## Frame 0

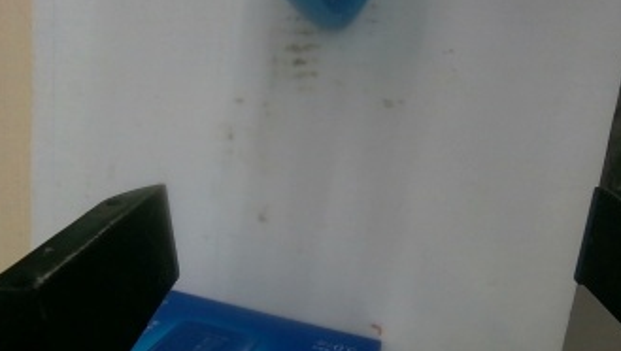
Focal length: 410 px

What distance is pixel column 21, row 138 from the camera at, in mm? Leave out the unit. 421
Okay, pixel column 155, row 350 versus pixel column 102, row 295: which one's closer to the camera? pixel column 102, row 295
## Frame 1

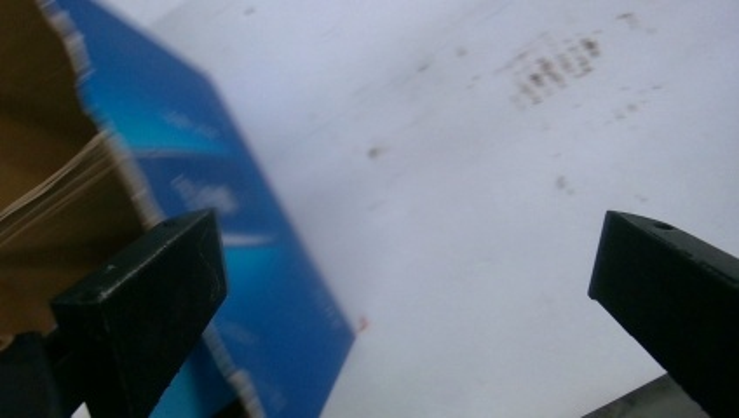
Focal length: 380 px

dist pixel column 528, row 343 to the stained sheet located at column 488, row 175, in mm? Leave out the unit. 133
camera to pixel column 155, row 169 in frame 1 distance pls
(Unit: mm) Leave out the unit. 165
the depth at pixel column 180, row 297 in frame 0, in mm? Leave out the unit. 376
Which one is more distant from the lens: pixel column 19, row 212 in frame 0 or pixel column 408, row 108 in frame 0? pixel column 19, row 212 in frame 0
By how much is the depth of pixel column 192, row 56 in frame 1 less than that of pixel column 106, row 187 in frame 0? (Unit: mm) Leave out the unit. 86
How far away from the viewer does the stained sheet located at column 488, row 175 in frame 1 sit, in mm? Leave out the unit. 289
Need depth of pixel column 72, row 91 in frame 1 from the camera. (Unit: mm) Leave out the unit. 251
